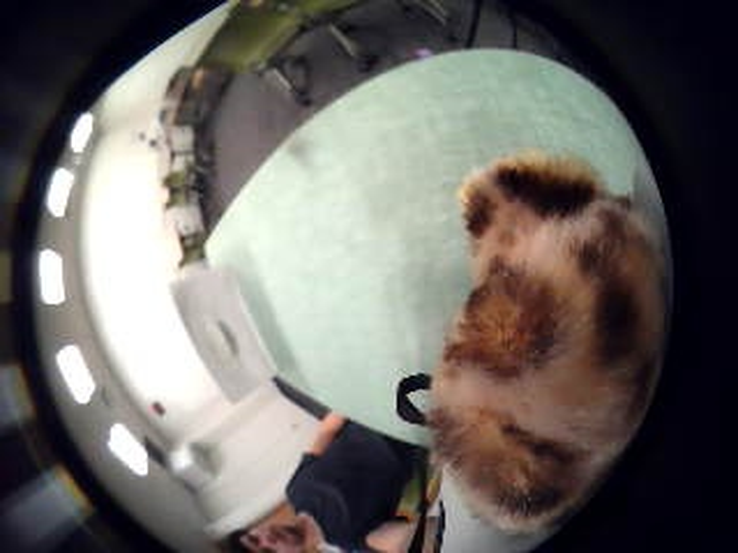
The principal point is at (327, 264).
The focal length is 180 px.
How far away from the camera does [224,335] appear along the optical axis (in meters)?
0.348
